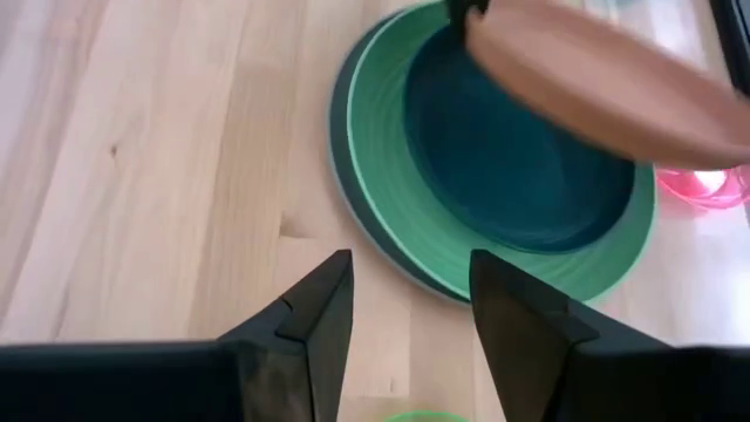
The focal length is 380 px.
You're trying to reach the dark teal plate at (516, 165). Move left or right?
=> Right, as far as I can tell.
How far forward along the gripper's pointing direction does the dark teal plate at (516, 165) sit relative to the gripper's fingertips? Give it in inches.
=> Something like 7.6 in.
